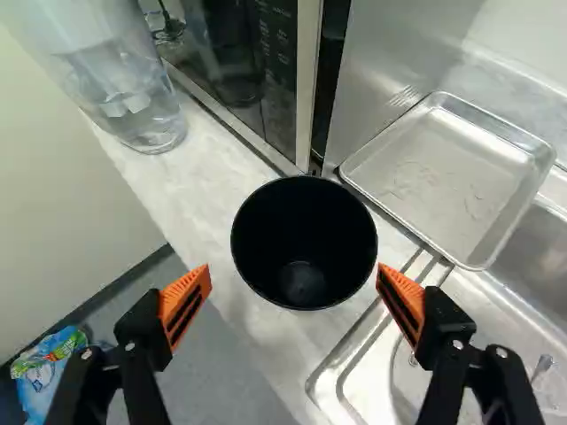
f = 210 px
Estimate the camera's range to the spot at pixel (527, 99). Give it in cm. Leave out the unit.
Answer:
35.5
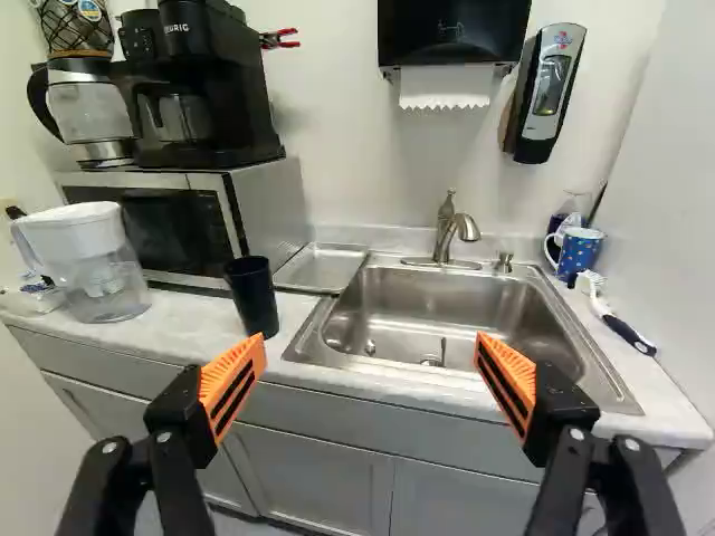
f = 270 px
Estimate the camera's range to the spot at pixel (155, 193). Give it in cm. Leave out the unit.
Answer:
59.7
